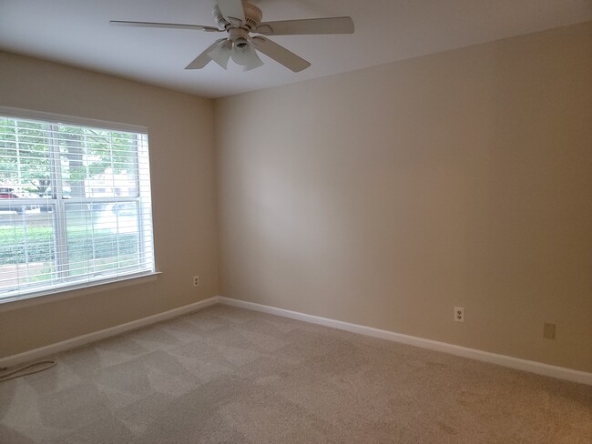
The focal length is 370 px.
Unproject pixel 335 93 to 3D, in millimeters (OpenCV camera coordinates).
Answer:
(372, -1209, 3426)

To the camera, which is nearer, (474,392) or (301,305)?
(474,392)

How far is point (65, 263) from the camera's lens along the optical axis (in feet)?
10.3

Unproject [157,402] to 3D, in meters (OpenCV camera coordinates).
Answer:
(-0.89, 1.16, 2.33)

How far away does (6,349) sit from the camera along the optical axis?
111 inches

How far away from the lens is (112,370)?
276cm

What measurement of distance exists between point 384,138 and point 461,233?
40.2 inches

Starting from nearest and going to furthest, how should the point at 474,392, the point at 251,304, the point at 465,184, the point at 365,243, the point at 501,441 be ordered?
1. the point at 501,441
2. the point at 474,392
3. the point at 465,184
4. the point at 365,243
5. the point at 251,304

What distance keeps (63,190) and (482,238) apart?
3.45m

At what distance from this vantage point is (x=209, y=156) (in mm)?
4352

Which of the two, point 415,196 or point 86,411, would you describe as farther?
point 415,196

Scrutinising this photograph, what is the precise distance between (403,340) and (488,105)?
2.03 m

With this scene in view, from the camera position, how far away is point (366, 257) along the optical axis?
337 centimetres

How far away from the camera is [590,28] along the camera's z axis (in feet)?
7.72

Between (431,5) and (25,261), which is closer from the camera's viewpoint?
(431,5)

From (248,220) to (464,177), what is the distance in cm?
232

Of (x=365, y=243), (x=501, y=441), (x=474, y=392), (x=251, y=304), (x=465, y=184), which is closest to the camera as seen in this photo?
(x=501, y=441)

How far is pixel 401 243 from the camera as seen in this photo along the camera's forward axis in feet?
10.4

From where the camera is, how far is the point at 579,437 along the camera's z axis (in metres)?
1.97

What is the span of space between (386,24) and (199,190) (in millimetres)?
2716

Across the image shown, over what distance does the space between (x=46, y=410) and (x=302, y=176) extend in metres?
2.72

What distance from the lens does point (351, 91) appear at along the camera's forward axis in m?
3.33

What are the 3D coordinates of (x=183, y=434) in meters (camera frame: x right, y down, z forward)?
(-0.62, 1.18, 2.02)
